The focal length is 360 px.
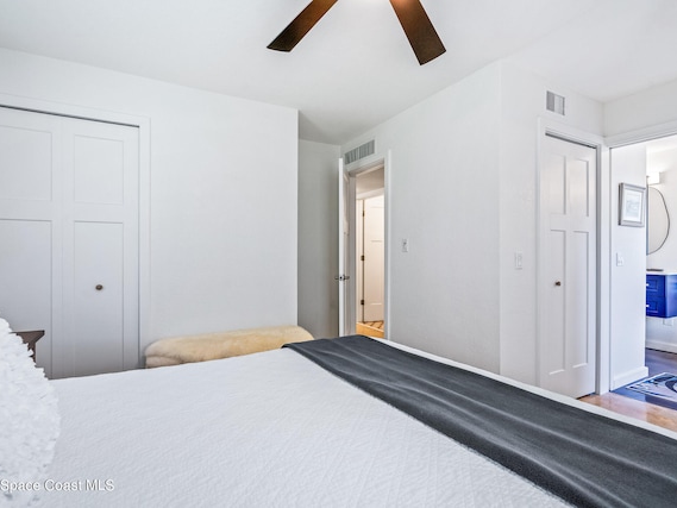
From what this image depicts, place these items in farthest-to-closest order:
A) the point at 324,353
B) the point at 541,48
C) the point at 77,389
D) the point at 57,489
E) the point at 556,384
1. the point at 556,384
2. the point at 541,48
3. the point at 324,353
4. the point at 77,389
5. the point at 57,489

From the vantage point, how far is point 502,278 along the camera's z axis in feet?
7.71

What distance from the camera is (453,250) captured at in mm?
2673

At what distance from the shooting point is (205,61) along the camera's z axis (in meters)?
2.35

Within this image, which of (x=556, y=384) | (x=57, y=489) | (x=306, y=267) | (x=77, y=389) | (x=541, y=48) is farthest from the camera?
(x=306, y=267)

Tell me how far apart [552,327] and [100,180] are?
134 inches

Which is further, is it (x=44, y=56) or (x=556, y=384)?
(x=556, y=384)

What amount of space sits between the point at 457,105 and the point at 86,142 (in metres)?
2.61

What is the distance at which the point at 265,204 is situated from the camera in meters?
2.99

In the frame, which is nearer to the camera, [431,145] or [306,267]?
[431,145]

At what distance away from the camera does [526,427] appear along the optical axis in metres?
0.95

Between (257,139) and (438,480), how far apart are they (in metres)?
2.77

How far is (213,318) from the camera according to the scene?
9.11 ft

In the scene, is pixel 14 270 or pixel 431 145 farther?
pixel 431 145

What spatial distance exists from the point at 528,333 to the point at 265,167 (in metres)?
2.33

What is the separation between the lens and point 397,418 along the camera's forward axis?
1027 mm

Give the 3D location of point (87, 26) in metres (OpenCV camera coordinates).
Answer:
(-1.40, -1.26, 1.98)

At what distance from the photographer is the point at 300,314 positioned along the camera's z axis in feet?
13.0

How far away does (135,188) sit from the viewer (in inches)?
100.0

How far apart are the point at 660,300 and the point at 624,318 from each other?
1.59 m

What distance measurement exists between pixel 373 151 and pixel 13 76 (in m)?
2.74

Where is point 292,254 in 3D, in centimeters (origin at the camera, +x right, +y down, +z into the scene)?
(-40, 0, 310)

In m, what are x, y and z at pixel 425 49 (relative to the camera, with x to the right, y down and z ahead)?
(0.41, -0.97, 1.73)
